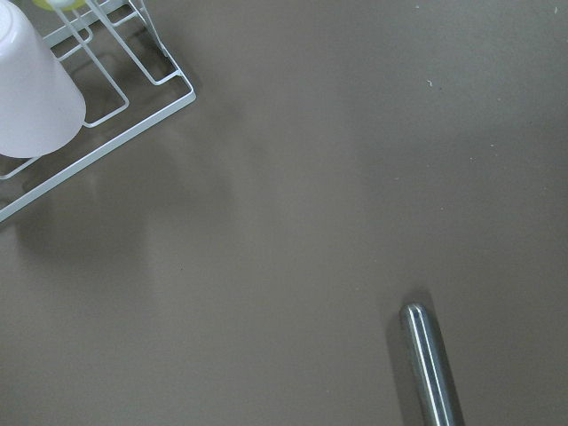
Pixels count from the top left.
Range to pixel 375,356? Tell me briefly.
13.8in from the camera.
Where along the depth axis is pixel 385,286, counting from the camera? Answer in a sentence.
That's 14.3in.
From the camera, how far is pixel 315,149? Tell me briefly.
Around 15.2in.
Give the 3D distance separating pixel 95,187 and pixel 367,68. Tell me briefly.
Best guess: 11.1in.
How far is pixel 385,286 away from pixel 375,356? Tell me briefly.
2.4in
